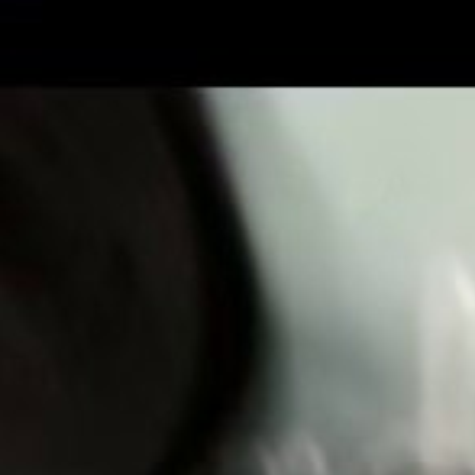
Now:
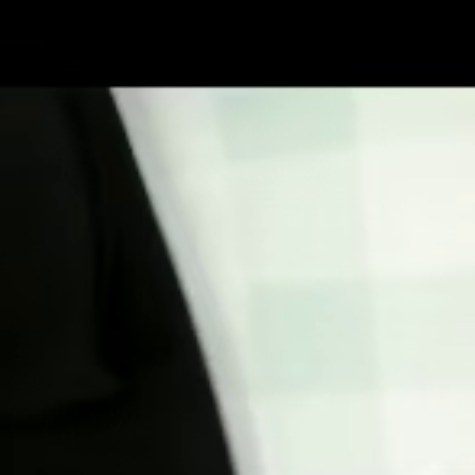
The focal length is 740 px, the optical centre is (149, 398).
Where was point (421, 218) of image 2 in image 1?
out of view
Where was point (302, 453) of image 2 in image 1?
out of view
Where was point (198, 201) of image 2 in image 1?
out of view
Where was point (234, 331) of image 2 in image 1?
out of view
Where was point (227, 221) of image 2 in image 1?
out of view
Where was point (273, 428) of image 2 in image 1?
out of view
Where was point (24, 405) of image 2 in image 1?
out of view
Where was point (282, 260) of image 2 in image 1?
out of view
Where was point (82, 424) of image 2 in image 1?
out of view
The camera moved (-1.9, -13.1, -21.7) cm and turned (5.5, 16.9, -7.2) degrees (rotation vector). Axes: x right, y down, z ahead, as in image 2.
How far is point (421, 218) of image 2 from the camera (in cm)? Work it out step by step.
Same point in image 1: out of view, so can't triangulate
Depth by eye ≈ 22.4 cm
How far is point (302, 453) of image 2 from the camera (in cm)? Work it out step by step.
Same point in image 1: out of view, so can't triangulate
Depth by eye ≈ 27.6 cm
